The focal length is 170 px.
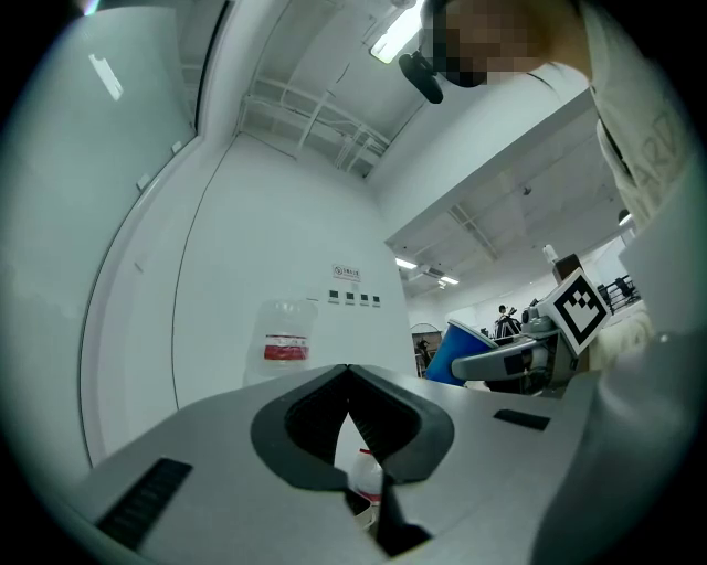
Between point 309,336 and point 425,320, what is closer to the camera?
point 309,336

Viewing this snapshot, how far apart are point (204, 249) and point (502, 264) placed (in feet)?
22.77

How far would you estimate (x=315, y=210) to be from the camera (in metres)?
1.43

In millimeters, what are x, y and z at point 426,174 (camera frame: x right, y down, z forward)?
(755, -1101, 1449)

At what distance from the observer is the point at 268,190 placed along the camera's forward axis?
1.20 metres

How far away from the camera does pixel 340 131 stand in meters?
1.61

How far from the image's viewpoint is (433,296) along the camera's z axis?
597.1cm

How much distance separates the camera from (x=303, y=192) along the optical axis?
56.09 inches

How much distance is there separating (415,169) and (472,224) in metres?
2.84

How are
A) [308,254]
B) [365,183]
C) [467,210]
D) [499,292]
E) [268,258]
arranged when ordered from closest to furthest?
1. [268,258]
2. [308,254]
3. [365,183]
4. [467,210]
5. [499,292]

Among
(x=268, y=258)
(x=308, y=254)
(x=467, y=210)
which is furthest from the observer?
(x=467, y=210)

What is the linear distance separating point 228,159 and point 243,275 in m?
1.14

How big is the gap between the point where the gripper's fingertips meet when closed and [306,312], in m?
0.71

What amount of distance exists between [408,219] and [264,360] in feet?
5.57

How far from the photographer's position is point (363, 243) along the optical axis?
165.7 cm

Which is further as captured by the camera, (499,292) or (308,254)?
(499,292)

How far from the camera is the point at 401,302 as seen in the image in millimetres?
1654

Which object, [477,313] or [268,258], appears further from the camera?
[477,313]

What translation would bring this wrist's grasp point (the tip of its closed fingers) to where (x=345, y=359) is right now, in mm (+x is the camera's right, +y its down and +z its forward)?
(-60, 465, 949)

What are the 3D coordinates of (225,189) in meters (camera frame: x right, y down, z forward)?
(-0.945, -0.695, 0.967)

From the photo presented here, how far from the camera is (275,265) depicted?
102.2 cm

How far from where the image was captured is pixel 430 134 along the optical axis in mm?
1422

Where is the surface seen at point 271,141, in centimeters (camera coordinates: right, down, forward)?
(-92.9, -160.3, 144.6)

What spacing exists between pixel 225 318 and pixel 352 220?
4.743ft

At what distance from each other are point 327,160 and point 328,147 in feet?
0.73

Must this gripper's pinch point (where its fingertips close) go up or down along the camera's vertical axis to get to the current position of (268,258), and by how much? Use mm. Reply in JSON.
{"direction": "up", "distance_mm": 206}

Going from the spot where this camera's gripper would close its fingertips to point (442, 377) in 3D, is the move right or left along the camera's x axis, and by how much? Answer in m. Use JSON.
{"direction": "right", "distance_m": 0.103}
